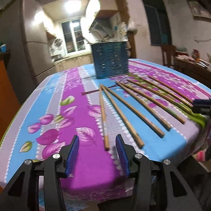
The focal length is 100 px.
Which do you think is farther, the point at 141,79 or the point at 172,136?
the point at 141,79

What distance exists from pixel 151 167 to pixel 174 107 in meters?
0.176

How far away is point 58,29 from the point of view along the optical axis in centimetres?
245.9

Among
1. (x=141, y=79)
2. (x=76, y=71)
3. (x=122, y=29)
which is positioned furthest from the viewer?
(x=122, y=29)

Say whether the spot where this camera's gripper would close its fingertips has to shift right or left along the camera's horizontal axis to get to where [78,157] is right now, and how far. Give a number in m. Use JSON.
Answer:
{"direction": "left", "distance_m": 0.026}

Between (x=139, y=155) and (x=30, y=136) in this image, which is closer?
(x=139, y=155)

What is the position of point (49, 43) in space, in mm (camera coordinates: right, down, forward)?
(-1871, -2203, 2583)

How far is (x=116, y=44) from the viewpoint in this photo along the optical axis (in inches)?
12.63

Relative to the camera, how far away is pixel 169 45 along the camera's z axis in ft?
4.828

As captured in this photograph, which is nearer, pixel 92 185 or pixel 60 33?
pixel 92 185

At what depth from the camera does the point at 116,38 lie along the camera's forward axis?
1.930 metres

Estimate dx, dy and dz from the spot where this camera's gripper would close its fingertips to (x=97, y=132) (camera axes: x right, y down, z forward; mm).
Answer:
(-1, 2, 30)

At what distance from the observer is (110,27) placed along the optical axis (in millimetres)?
1887

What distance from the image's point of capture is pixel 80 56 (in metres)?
2.839

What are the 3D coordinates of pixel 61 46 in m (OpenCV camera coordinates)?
(-1.475, -2.091, 2.813)

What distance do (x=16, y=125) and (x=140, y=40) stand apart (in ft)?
6.202

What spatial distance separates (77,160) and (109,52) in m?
0.349

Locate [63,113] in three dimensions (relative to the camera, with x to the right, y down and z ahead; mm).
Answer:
(-96, 19, 214)

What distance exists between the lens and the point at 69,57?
2.805 meters

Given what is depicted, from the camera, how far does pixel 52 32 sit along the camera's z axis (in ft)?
6.546

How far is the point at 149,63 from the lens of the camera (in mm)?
627

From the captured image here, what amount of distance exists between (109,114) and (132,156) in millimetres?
119

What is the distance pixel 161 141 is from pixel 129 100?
126 mm

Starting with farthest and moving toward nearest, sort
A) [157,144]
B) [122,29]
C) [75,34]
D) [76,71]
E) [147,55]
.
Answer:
[75,34] > [147,55] > [122,29] > [76,71] > [157,144]

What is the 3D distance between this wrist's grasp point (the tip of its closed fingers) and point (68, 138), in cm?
5.8

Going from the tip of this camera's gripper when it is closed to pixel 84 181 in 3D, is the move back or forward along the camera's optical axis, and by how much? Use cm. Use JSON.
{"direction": "back", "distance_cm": 3.7}

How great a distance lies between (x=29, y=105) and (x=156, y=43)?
2.173 m
